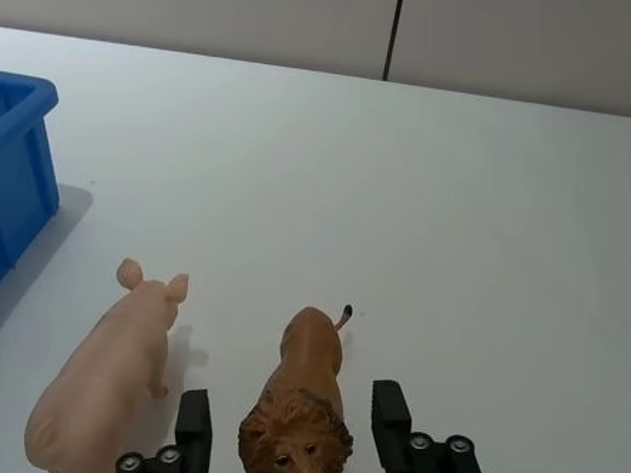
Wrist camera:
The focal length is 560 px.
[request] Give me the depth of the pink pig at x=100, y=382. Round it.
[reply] 17 cm
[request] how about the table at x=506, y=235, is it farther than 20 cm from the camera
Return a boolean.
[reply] true
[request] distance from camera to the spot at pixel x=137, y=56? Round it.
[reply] 48 cm
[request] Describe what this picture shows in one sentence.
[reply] A toy lion stands between the black fingers of a gripper on a white surface, with a pink toy pig to its left and part of a blue plastic container at the left edge.
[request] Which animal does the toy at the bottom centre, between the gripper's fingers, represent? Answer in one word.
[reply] Lion
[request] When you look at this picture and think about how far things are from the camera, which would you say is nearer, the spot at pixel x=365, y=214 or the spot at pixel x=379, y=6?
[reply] the spot at pixel x=365, y=214
